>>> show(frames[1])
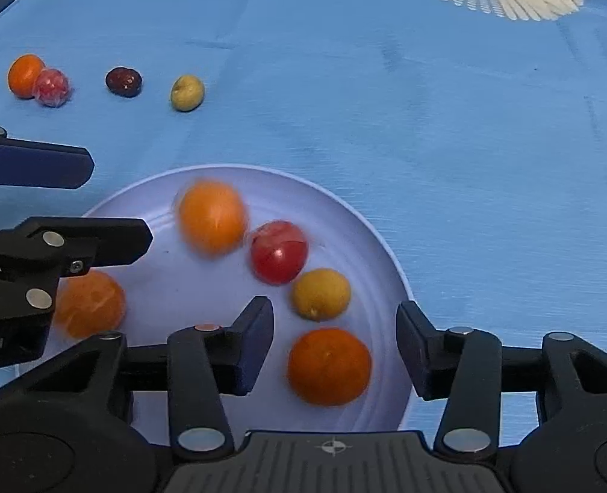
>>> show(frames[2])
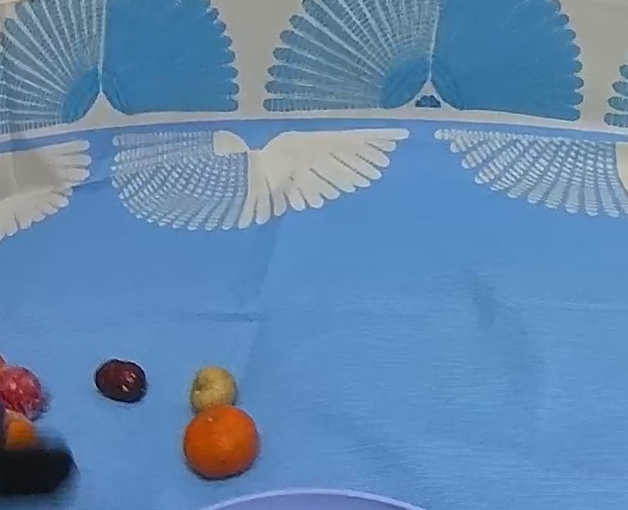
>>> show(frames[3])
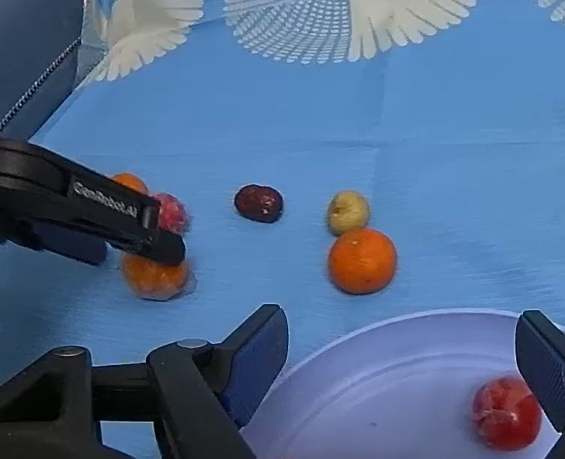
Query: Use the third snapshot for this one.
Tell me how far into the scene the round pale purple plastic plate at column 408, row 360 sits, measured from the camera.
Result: 0.254 metres
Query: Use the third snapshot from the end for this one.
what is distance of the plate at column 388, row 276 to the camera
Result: 0.215 metres
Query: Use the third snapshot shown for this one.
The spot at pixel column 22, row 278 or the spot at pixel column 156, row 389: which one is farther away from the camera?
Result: the spot at pixel column 22, row 278
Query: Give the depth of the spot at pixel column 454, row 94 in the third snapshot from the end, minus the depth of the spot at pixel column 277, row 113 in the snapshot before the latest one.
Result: -0.291 metres
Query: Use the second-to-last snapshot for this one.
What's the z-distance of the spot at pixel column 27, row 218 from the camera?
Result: 0.602 metres
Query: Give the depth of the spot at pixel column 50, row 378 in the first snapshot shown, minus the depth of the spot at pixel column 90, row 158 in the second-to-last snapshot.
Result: -0.559 metres
